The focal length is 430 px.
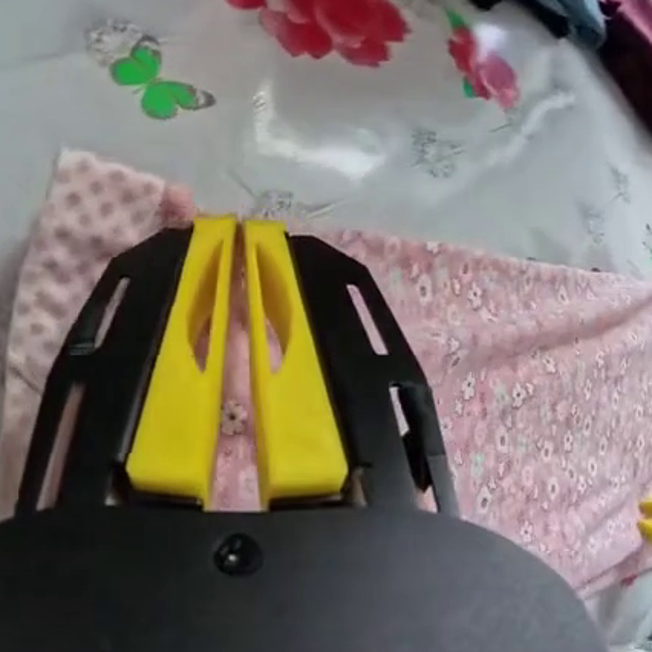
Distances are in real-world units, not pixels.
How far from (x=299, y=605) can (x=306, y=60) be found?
0.803 ft

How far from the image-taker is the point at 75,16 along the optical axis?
0.483ft

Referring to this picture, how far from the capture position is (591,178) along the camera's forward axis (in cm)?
36.3

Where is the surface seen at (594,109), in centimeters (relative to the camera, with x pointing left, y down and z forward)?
(-31.8, -22.0, 40.6)

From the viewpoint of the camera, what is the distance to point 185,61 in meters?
0.18

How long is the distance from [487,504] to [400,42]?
299mm

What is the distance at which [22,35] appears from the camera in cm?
13.4

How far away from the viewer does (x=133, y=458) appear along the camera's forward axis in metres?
0.07

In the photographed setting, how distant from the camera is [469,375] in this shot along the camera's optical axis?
23.8 cm

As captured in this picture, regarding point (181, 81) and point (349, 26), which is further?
point (349, 26)

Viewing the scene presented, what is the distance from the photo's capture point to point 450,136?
0.26 metres

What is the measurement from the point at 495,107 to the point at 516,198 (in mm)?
75

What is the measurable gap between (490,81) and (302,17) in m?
0.17

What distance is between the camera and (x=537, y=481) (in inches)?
10.59

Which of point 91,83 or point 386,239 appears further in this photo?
point 386,239

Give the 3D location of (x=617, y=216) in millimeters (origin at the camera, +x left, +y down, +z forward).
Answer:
(-300, -91, 382)

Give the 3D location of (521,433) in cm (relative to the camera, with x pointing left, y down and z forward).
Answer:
(-12.3, 7.1, 26.3)

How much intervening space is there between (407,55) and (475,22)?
12.3 cm

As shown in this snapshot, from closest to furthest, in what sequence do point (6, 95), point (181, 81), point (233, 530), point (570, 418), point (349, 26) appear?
point (233, 530)
point (6, 95)
point (181, 81)
point (349, 26)
point (570, 418)

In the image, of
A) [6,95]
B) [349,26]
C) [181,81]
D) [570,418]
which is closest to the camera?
[6,95]

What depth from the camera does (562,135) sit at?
0.35m

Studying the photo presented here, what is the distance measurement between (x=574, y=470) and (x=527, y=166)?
22.8 cm
